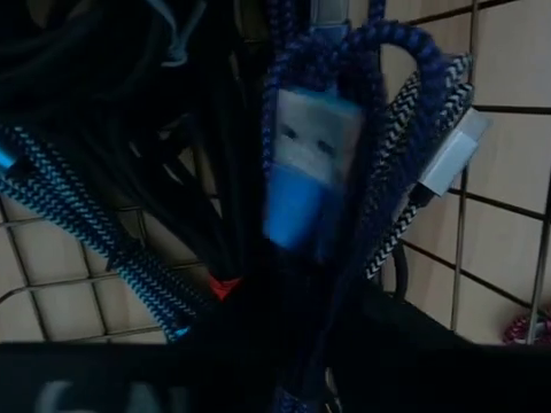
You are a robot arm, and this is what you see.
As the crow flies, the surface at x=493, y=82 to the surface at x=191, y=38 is 128 mm.
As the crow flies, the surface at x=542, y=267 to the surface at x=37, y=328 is 236 mm.
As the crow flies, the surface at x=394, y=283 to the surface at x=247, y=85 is 114 mm.
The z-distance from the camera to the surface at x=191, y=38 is 86 mm.
